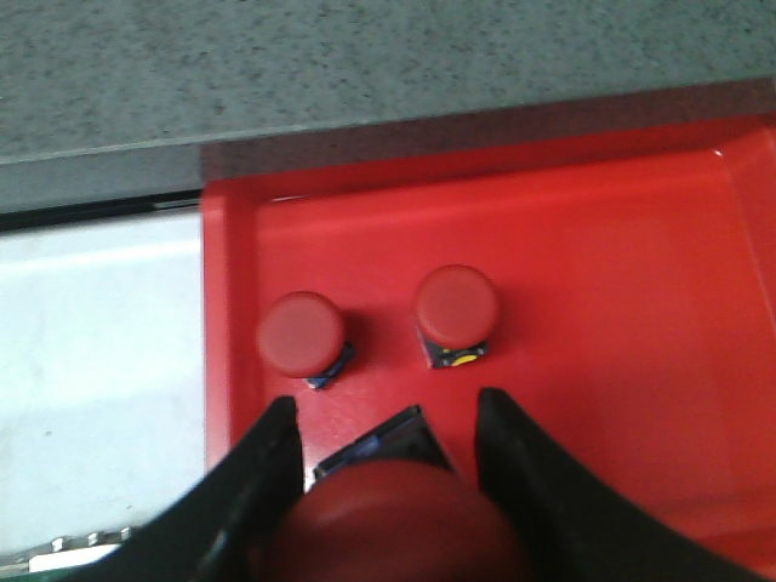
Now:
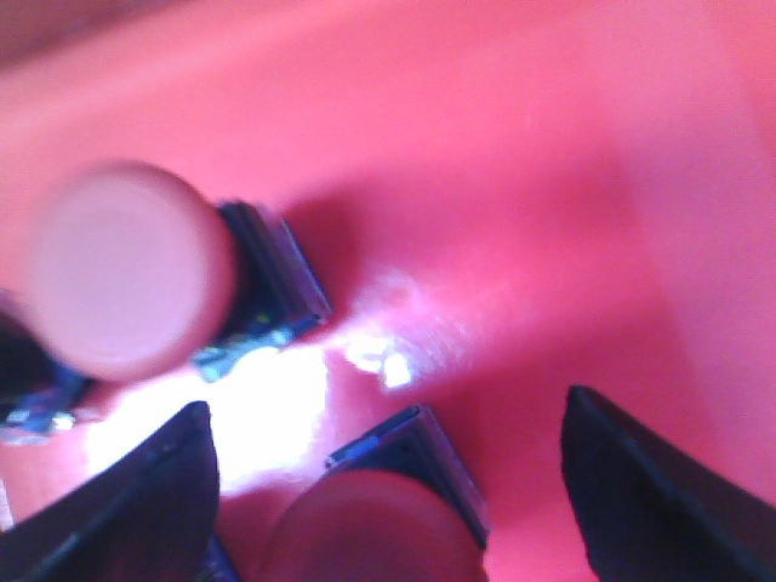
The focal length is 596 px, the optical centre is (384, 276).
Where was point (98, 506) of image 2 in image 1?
on the gripper
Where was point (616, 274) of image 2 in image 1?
[623, 350]
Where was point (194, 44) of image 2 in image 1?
[424, 201]
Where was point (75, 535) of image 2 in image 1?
on the gripper
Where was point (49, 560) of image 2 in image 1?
on the gripper
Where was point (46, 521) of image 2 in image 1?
on the gripper
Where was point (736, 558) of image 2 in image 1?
on the gripper
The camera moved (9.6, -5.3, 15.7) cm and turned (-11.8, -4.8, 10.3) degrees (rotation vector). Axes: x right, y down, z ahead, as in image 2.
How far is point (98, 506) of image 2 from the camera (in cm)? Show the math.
Same point in image 1: it moves with the camera, so can't triangulate
Depth by eye ≈ 7.7 cm
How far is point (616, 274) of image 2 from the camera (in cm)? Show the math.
Same point in image 1: (623, 350)
Lens distortion: small
Corrected for the turn = (623, 350) rotated by (11.8, 4.8, -10.3) degrees = (683, 177)
Parallax in y = 177 - 274 = -97 px
Pixels from centre = 177 - 276 = -99 px
Depth = (focal length * move down - pixels from centre * move ahead) / parallax = (596 * (-5.3) - (-99) * 15.7) / (-97) = (-3158.8 - (-1554.3)) / (-97) = -1604.5 / (-97) = 16.5 cm
